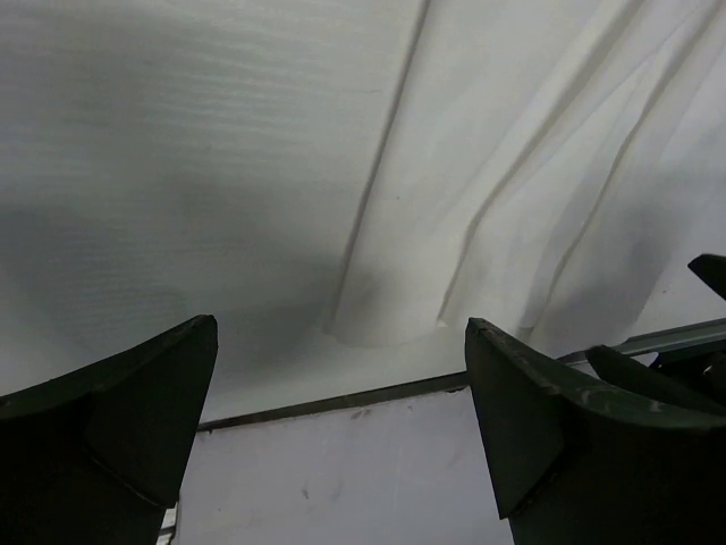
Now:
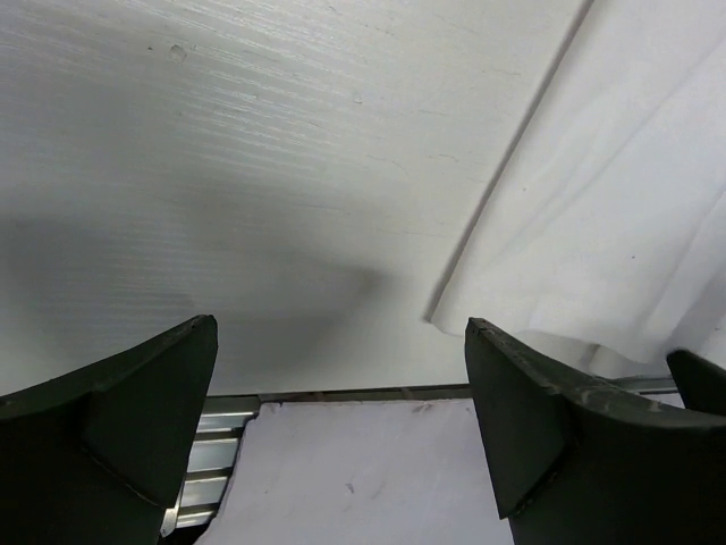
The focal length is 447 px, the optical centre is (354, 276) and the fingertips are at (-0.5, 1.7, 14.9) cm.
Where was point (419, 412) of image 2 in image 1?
[358, 418]
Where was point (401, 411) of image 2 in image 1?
[339, 419]
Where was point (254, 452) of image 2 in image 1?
[197, 477]
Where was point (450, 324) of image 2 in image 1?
[350, 333]
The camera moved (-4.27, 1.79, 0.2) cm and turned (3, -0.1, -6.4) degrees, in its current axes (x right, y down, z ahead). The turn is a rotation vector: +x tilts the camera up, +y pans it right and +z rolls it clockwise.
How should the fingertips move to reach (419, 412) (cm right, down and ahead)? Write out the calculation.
Same point in image 1: (358, 418)
Lens distortion: small
With the camera's turn undone = (358, 418) rotated by (-3, 0.1, 6.4) degrees = (341, 444)
Parallax in x = 341 - 419 = -78 px
Pixels from centre = 341 - 354 = -13 px
Depth = (focal length × move right - pixels from centre × move ahead) / parallax = (447 × (-4.27) - (-13) × 0.2) / (-78) = (-1908.69 - (-2.6)) / (-78) = -1906.09 / (-78) = 24.4 cm
Right of the camera = (x - centre x) × depth / focal length = (419 - 354) × 24.4 / 447 = 3.5 cm
Down from the camera = (y - centre y) × depth / focal length = (412 - 276) × 24.4 / 447 = 7.4 cm
From the fingertips = (right, down, depth) - fingertips = (3.5, 7.4, 24.4) - (-0.5, 1.7, 14.9) = (4.0, 5.7, 9.5) cm
Would the fingertips close on that exact spot? no
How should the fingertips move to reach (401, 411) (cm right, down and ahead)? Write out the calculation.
Same point in image 1: (339, 419)
Lens distortion: small
With the camera's turn undone = (339, 419) rotated by (-3, 0.1, 6.4) degrees = (322, 443)
Parallax in x = 322 - 401 = -79 px
Pixels from centre = 322 - 354 = -32 px
Depth = (focal length × move right - pixels from centre × move ahead) / parallax = (447 × (-4.27) - (-32) × 0.2) / (-79) = (-1908.69 - (-6.4)) / (-79) = -1902.29 / (-79) = 24.1 cm
Right of the camera = (x - centre x) × depth / focal length = (401 - 354) × 24.1 / 447 = 2.5 cm
Down from the camera = (y - centre y) × depth / focal length = (411 - 276) × 24.1 / 447 = 7.3 cm
From the fingertips = (right, down, depth) - fingertips = (2.5, 7.3, 24.1) - (-0.5, 1.7, 14.9) = (3.0, 5.6, 9.2) cm
Would the fingertips close on that exact spot? no
